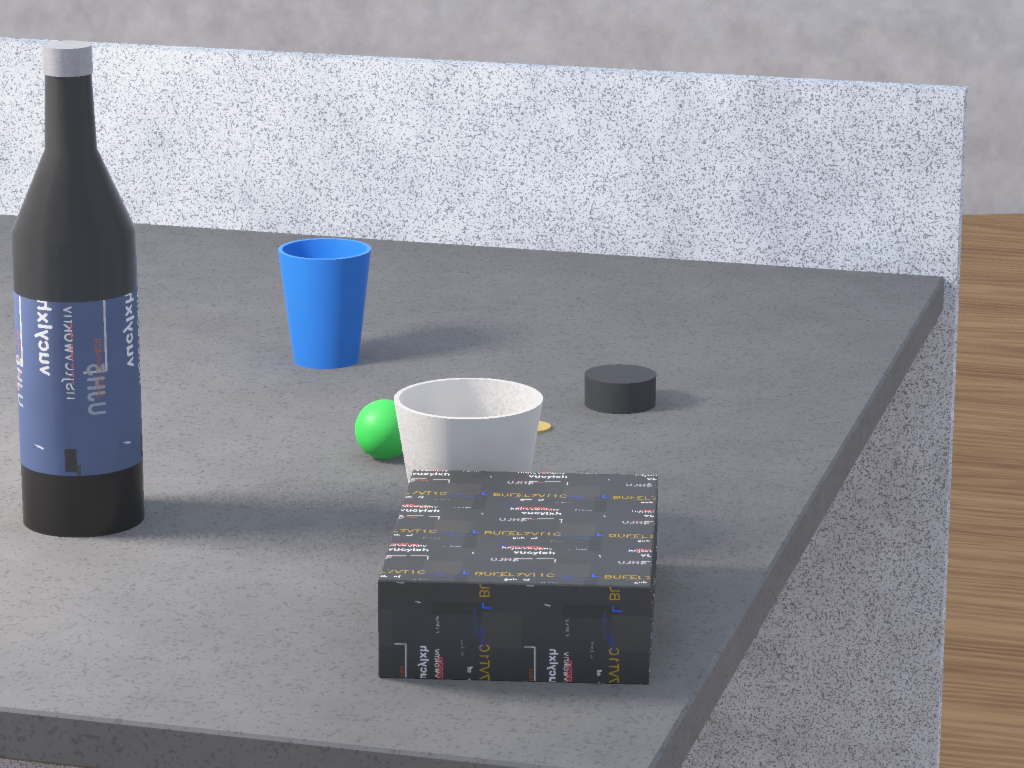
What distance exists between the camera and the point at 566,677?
1744 millimetres

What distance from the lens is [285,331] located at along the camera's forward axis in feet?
8.071

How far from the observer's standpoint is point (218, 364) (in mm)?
2368

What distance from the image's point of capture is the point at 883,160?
2.622 m

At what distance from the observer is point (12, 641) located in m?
1.805

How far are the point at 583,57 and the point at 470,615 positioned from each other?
152.76 inches

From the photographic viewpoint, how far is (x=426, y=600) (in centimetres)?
173.7

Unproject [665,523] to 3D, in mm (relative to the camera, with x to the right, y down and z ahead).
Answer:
(96, 88, 2012)

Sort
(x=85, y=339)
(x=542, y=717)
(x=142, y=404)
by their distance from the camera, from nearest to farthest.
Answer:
(x=542, y=717), (x=85, y=339), (x=142, y=404)

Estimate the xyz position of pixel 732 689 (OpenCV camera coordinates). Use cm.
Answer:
(19.1, 26.5, 278.1)

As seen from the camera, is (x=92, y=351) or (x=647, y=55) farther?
(x=647, y=55)

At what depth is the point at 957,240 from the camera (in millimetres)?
2624

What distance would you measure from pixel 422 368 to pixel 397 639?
633mm

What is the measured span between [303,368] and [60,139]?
18.08 inches

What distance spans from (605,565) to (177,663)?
24.3 cm

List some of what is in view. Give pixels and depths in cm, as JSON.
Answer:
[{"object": "ball", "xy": [379, 430], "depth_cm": 211.9}, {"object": "cap", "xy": [620, 389], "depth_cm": 224.1}]

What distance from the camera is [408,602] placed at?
1738 millimetres

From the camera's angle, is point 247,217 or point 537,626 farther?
point 247,217
